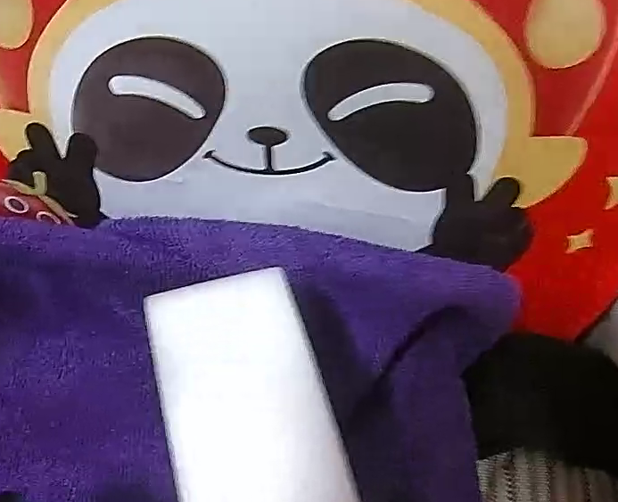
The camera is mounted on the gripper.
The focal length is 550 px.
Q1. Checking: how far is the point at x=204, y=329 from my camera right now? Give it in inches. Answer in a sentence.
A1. The point at x=204, y=329 lies at roughly 4.1 in from the camera.

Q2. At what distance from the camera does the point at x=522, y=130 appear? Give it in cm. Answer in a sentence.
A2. The depth of the point at x=522, y=130 is 11.7 cm.

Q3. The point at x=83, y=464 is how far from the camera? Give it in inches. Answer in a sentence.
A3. The camera is separated from the point at x=83, y=464 by 5.0 in.

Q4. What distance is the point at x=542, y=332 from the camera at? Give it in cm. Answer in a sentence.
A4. The estimated depth of the point at x=542, y=332 from the camera is 16.5 cm.

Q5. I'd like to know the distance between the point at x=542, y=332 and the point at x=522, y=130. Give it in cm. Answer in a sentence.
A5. The distance from the point at x=542, y=332 to the point at x=522, y=130 is 7.5 cm.

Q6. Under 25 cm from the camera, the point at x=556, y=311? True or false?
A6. true

